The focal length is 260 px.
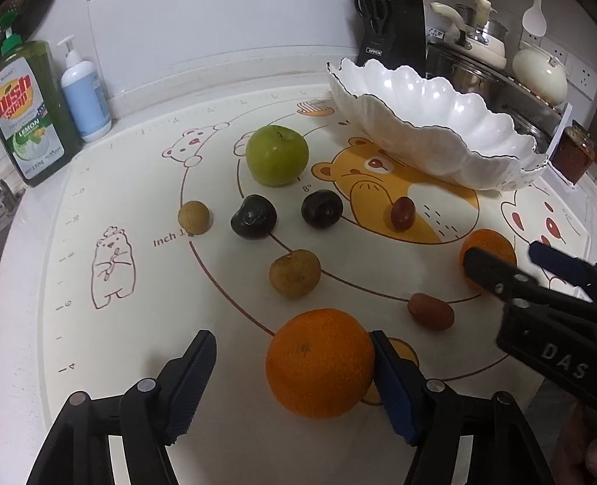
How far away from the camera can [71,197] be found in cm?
20.6

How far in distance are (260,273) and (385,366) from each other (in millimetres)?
94

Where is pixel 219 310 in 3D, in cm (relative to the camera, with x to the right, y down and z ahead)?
(-4.5, 3.8, 14.0)

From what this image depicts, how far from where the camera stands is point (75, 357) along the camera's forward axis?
10.8cm

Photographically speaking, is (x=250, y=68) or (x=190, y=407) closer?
(x=190, y=407)

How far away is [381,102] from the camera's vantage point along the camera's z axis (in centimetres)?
17.5

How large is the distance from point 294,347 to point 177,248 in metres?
0.115

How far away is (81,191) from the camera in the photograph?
0.212 metres

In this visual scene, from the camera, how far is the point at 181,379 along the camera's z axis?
0.072m

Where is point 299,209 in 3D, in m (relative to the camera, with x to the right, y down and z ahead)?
(0.001, -0.025, 0.193)

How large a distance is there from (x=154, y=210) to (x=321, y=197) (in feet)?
0.440

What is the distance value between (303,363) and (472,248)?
0.114m

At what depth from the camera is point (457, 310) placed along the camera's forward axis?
0.474ft

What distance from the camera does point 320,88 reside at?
0.394m

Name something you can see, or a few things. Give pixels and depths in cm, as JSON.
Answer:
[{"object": "brownish round fruit", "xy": [295, 273], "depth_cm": 13.2}, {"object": "printed mat", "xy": [82, 216], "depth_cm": 18.6}, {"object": "white scalloped bowl", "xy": [432, 119], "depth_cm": 32.8}, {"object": "large orange", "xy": [320, 362], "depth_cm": 8.8}, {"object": "small tan fruit", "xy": [194, 218], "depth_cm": 16.2}, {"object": "green apple", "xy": [277, 155], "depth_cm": 17.9}]

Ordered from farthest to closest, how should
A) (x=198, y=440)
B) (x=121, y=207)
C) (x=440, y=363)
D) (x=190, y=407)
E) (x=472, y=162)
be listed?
(x=121, y=207) → (x=472, y=162) → (x=440, y=363) → (x=198, y=440) → (x=190, y=407)

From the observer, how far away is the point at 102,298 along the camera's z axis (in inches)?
5.40

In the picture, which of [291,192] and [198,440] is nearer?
[198,440]
